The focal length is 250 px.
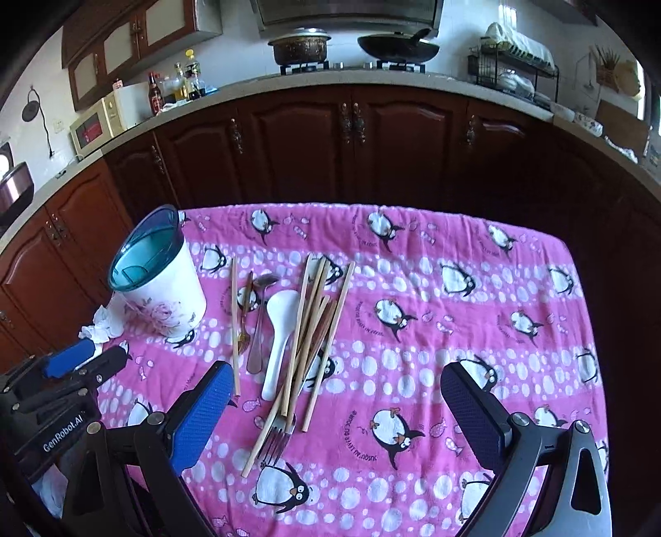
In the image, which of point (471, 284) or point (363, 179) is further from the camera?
point (363, 179)

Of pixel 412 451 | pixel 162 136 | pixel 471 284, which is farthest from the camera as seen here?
pixel 162 136

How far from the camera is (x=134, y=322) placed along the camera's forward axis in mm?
322

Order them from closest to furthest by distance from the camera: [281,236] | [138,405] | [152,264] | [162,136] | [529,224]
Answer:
[138,405] < [152,264] < [281,236] < [162,136] < [529,224]

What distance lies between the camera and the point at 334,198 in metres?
0.962

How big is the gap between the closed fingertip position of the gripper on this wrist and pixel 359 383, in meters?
0.138

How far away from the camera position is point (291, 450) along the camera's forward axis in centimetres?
20.7

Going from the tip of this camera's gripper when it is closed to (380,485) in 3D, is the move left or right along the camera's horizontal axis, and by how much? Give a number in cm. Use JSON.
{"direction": "right", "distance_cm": 4.1}

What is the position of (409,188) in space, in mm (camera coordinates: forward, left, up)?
(891, -295, 405)

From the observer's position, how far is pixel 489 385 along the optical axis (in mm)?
229

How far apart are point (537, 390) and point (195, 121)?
1186 millimetres

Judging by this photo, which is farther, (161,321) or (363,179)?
(363,179)

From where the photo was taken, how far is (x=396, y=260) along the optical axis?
357 millimetres

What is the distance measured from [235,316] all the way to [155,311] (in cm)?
10.8

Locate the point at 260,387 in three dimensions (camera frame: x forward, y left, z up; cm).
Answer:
(25.6, 7.9, -10.2)

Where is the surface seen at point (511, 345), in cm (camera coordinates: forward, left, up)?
(25.6, -22.2, -6.5)

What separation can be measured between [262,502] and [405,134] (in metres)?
0.985

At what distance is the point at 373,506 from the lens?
165 millimetres

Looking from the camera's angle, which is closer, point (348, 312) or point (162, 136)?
point (348, 312)

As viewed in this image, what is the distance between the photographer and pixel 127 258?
26.5 centimetres

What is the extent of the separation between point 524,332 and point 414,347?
160 millimetres

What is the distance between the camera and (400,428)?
0.214 metres

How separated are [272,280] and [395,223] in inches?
7.80

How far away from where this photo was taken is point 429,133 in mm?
716

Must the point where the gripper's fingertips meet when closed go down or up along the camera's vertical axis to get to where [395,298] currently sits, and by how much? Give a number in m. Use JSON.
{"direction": "up", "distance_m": 0.029}

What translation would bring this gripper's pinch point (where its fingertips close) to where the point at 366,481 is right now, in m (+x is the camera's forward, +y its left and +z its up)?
(0.053, -0.029, -0.133)

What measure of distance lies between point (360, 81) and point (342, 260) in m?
0.665
